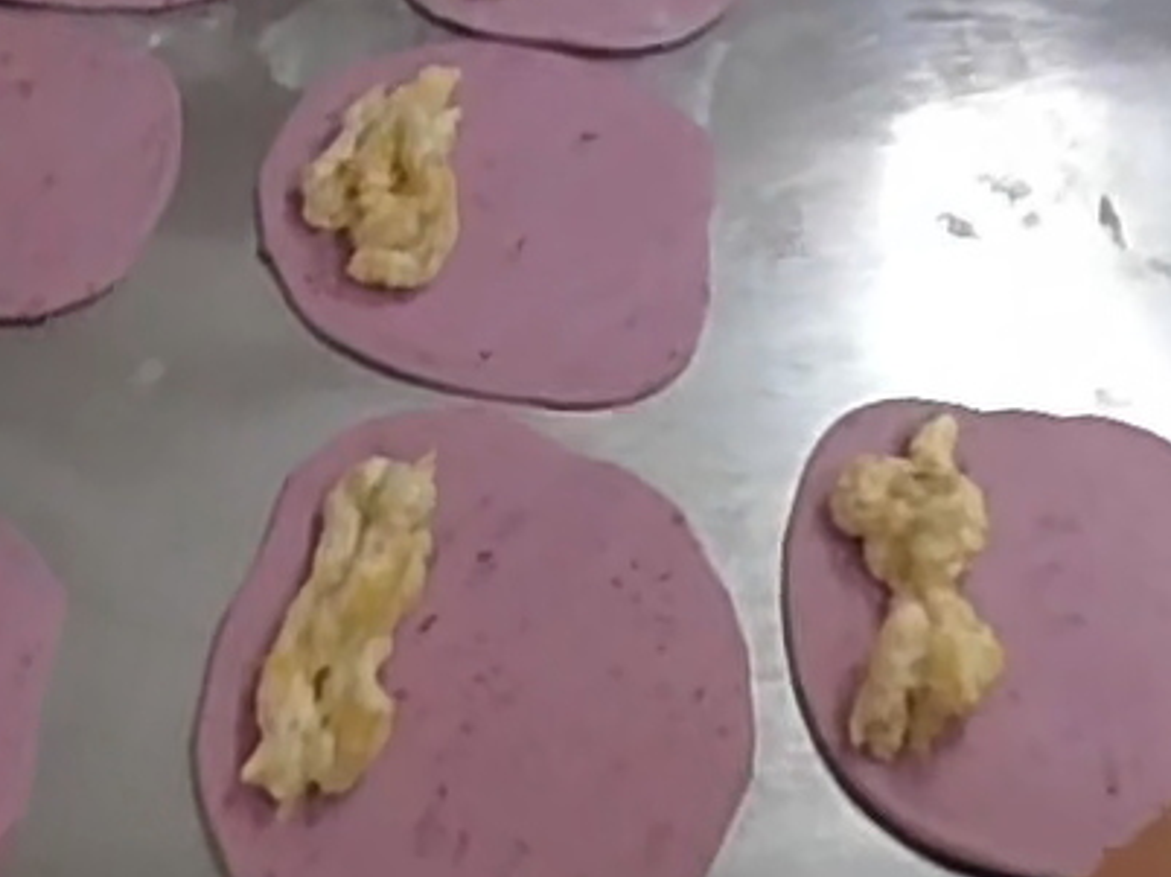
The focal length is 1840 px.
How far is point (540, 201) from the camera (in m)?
0.58
